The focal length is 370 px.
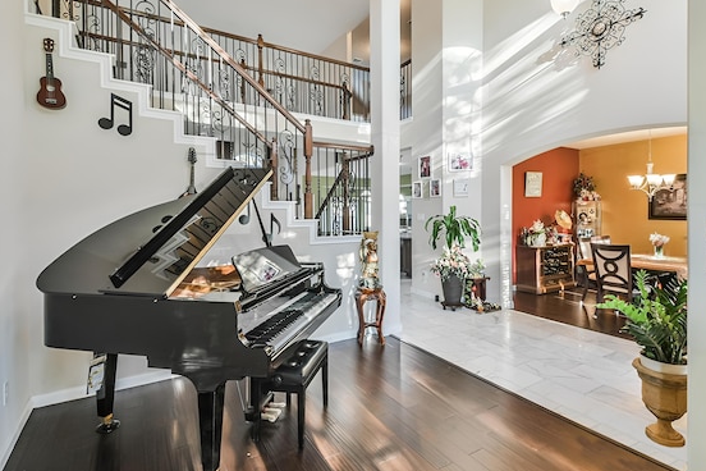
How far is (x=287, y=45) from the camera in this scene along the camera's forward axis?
8744mm

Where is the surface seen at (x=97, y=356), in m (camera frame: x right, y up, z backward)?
(-1.61, -0.76, -2.37)

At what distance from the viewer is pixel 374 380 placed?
309cm

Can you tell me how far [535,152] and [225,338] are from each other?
475 centimetres

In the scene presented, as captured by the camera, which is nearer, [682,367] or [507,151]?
[682,367]

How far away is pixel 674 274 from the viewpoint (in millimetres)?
4621

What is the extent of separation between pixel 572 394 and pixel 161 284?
2.95 metres

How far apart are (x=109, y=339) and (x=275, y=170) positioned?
7.34 ft

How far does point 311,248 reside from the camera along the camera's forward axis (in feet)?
12.2

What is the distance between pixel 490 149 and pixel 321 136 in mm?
2682

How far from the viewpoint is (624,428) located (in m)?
2.41

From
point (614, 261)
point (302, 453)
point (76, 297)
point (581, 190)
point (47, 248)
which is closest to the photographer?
point (76, 297)

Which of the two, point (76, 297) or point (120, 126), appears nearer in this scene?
point (76, 297)

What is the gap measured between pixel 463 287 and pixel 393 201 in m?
2.00

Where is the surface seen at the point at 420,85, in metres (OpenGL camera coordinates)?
(1.09, 2.44, -5.87)

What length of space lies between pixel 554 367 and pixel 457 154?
3.27 m

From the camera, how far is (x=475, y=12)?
5.48m

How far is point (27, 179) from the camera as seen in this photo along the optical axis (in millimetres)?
2553

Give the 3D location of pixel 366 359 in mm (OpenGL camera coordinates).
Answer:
(127, -1158, -3530)

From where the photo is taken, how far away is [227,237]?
10.6ft

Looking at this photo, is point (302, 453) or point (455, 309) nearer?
point (302, 453)

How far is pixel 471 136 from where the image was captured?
5.60m

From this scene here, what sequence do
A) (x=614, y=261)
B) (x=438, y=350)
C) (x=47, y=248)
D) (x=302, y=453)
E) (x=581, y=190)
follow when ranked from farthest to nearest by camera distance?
(x=581, y=190) → (x=614, y=261) → (x=438, y=350) → (x=47, y=248) → (x=302, y=453)
